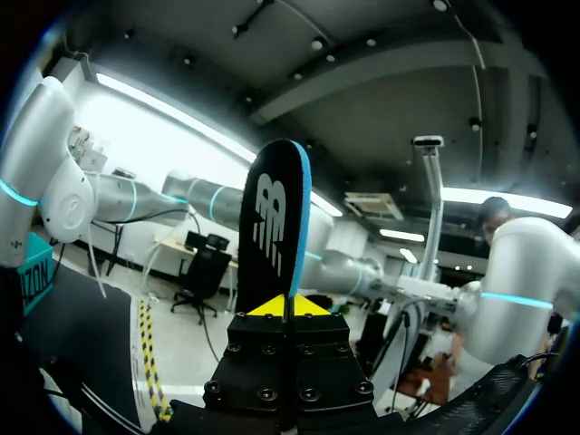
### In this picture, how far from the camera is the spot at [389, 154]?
2716 millimetres or so.

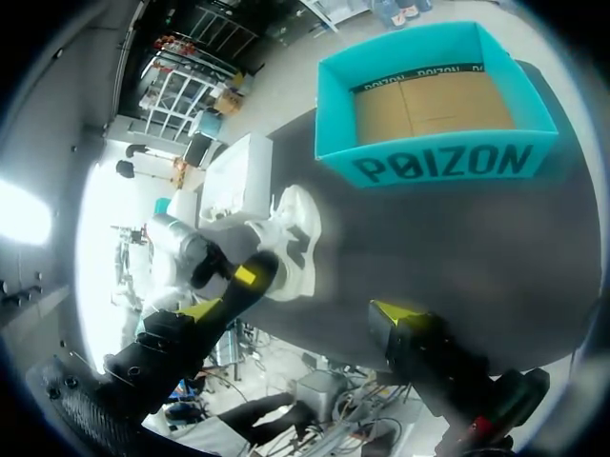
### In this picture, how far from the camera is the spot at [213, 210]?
712 millimetres or so.

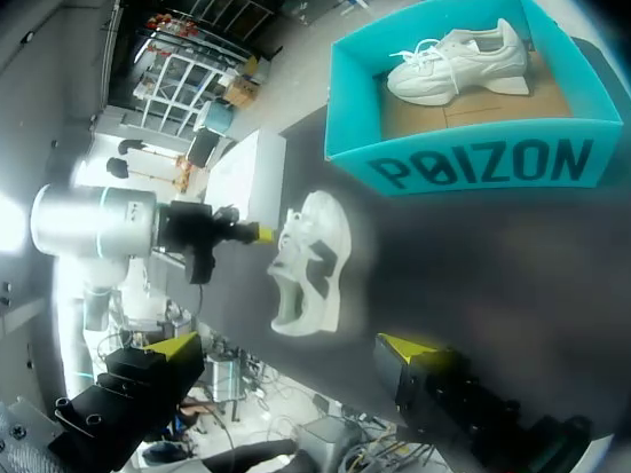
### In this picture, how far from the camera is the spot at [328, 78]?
1832 millimetres or so.

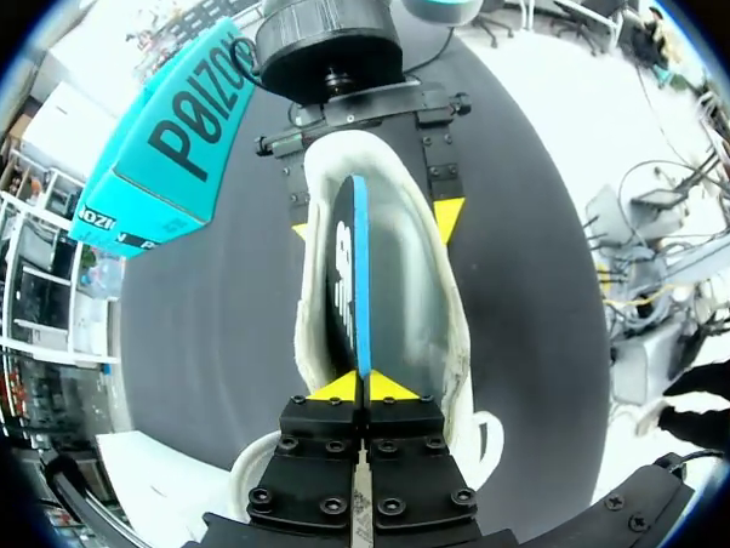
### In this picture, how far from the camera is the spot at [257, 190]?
271 millimetres or so.

